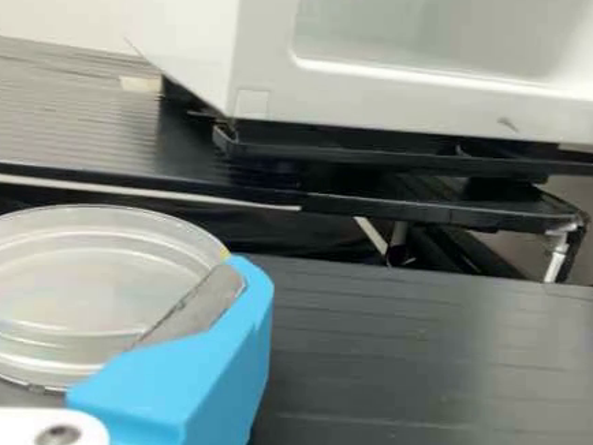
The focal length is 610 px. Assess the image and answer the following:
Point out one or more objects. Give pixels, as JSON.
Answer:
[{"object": "dish", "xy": [82, 283]}]

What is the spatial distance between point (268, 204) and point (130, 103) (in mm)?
222

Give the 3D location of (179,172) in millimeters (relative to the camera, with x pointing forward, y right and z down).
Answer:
(366, -70, -30)

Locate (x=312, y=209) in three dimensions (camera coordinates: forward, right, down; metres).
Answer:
(0.378, 0.010, -0.008)

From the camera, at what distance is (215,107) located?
13.56 inches

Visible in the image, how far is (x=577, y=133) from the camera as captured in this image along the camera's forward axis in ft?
1.40

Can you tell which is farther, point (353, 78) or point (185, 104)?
point (185, 104)

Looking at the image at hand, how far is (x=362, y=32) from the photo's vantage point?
0.63 m

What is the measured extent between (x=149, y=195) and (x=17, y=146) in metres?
0.09

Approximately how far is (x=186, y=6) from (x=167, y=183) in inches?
4.98

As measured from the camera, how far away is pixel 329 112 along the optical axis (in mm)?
355

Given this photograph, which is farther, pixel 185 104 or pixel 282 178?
pixel 185 104

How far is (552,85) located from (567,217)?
11.5 centimetres

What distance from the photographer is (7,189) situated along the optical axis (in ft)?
1.11

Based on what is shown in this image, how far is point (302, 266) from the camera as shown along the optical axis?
254mm

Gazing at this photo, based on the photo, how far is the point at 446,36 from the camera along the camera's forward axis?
601mm

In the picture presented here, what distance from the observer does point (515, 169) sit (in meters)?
0.42

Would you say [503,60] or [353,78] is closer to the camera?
[353,78]
